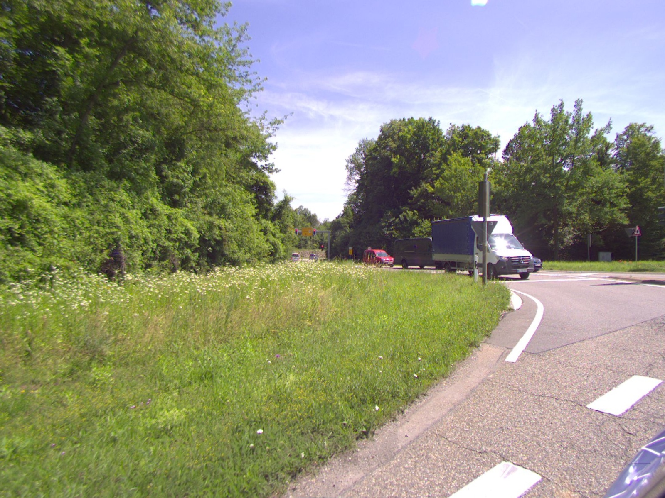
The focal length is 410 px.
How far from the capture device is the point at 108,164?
12572 mm

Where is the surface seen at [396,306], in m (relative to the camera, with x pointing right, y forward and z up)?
(1.58, 10.29, -1.36)

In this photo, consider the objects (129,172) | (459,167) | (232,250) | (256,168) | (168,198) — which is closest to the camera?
(129,172)

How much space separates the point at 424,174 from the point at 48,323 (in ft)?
210

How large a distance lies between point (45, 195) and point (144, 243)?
9.61 ft

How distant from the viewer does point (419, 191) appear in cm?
6292

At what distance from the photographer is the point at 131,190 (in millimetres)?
12404

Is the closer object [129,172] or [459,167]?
[129,172]

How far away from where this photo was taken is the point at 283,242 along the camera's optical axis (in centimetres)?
3004

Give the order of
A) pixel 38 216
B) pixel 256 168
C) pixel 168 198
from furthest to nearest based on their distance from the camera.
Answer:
pixel 256 168
pixel 168 198
pixel 38 216

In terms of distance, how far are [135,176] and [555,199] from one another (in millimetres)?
40897

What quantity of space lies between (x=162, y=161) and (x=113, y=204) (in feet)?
19.0

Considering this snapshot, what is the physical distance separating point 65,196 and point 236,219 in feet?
28.0

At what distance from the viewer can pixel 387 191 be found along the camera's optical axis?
70.9 meters

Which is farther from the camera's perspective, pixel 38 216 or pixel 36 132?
pixel 36 132

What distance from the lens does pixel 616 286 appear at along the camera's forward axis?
14.7 m

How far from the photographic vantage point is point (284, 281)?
1003 cm

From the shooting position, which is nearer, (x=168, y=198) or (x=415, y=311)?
(x=415, y=311)

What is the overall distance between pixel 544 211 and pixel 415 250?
1699 cm

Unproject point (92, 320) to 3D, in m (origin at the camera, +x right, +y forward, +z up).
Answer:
(-3.85, 6.54, -1.10)

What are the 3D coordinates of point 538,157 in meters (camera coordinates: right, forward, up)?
(21.47, 43.37, 9.19)

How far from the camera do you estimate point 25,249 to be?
8.52m

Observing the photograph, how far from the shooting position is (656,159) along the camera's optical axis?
42015 mm
